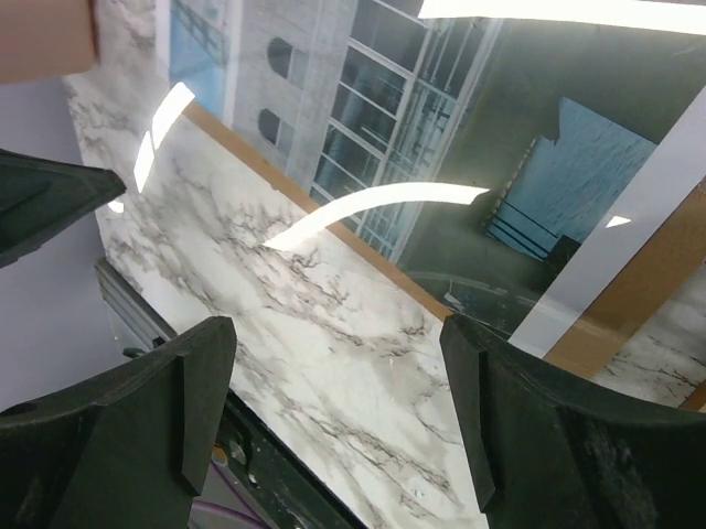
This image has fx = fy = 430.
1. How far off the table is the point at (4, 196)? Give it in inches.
4.6
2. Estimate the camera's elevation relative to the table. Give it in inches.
5.9
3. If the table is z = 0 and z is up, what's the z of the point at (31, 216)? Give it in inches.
4.3
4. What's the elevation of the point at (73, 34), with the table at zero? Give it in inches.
0.7
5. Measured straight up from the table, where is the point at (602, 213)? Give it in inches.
0.0
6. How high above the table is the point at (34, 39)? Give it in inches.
1.8
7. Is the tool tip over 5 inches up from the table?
no
